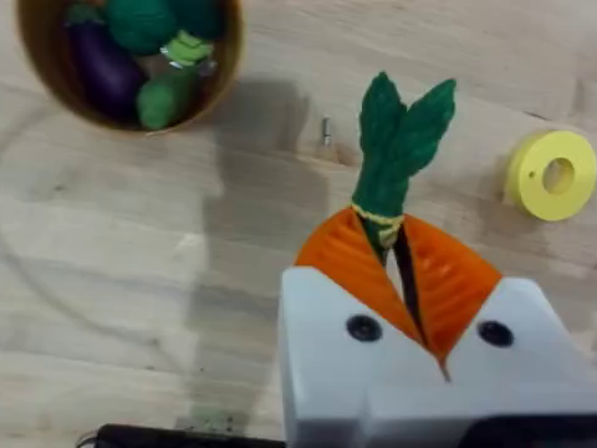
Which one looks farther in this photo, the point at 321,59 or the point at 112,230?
the point at 321,59

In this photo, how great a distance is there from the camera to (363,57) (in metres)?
0.425

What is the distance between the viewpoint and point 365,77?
427 mm

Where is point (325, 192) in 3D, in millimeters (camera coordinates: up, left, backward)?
(30, -25, -428)

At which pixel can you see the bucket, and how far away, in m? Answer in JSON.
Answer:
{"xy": [129, 62], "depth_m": 0.348}

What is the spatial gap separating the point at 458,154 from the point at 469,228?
75 mm

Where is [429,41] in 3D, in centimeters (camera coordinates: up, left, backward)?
(17.2, -12.3, -43.9)

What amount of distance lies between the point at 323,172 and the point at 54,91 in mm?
233

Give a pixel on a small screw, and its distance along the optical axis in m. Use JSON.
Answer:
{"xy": [325, 130], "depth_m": 0.423}

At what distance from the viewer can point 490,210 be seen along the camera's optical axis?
1.550ft

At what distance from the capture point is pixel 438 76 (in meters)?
0.444

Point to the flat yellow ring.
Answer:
(552, 176)

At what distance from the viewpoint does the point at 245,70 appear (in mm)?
400

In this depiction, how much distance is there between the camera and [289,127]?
0.415 meters

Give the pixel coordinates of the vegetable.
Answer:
(397,143)

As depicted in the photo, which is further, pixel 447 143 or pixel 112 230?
pixel 447 143

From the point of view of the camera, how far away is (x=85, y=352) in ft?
1.271

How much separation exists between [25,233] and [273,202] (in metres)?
0.214

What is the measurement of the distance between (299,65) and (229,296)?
8.66 inches

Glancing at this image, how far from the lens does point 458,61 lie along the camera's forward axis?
0.448 m
